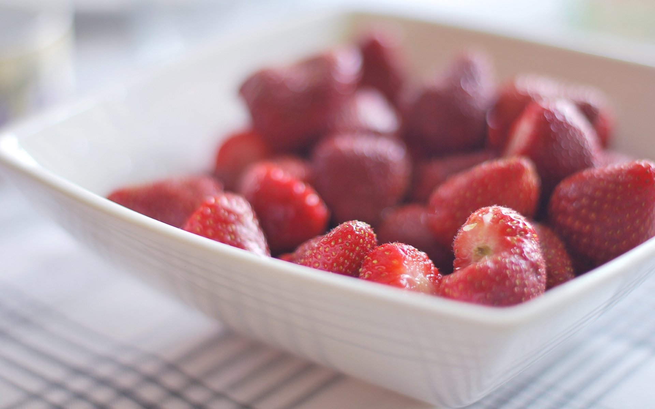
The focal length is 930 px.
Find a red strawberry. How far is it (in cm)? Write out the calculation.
Position in the image: (300, 97)
Edges: (254, 126), (360, 59)
Size in pixels = √((360 - 254)² + (126 - 59)²) = 125 px
Physical size ≈ 4.2 cm
Distance from the camera = focal length · physical size / size in pixels = 930 · 4.2 / 125 = 31.2 cm
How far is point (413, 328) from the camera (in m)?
0.204
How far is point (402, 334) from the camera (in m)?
0.208
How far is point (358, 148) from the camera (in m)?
0.285
